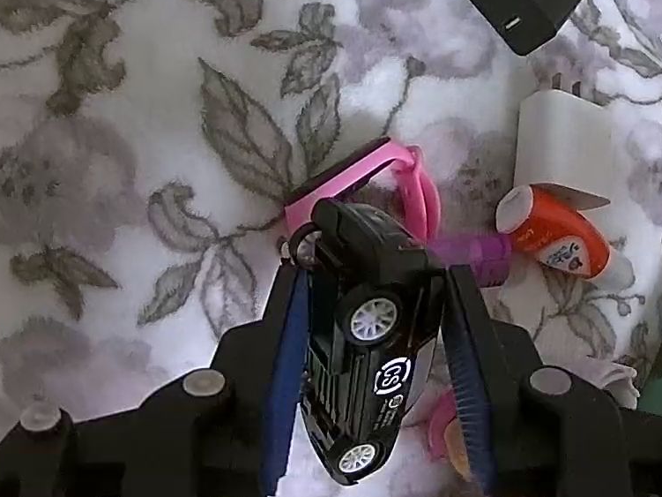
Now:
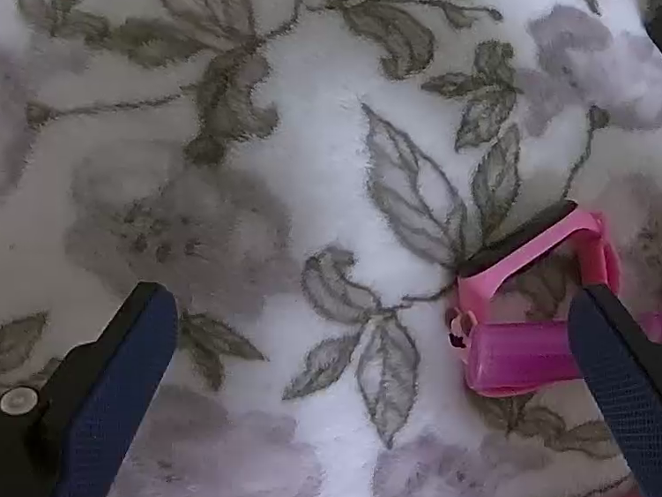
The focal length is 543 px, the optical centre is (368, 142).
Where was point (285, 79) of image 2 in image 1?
[132, 39]
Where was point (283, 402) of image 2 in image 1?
[137, 328]
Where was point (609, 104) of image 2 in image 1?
[426, 56]
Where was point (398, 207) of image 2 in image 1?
[230, 146]
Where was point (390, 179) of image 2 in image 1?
[222, 122]
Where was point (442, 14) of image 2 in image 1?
out of view
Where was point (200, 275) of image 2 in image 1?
[59, 213]
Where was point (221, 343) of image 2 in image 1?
[79, 274]
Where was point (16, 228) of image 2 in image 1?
out of view
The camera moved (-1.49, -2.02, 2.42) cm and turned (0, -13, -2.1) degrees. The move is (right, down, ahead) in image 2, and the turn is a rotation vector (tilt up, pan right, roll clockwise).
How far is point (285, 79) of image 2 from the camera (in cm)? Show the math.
In image 1: (132, 39)
Lens distortion: too large to triangulate
Depth by eye ≈ 17.6 cm
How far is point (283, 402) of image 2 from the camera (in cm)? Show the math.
In image 1: (137, 328)
Lens distortion: too large to triangulate
Depth by eye ≈ 15.3 cm
